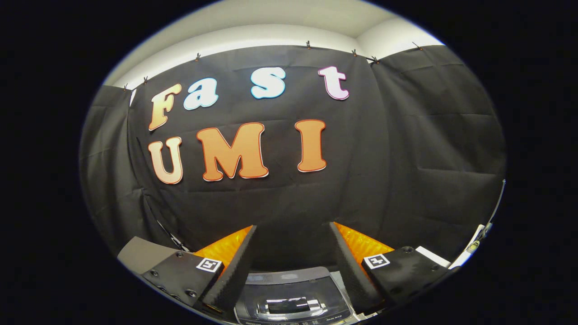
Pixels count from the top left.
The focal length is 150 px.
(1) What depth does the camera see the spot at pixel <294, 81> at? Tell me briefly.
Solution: Approximately 73.6 centimetres.
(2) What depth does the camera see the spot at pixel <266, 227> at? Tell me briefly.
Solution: Approximately 81.8 centimetres.
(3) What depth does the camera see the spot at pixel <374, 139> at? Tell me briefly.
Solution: Approximately 81.5 centimetres.
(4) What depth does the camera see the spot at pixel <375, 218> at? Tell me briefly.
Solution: Approximately 86.3 centimetres.
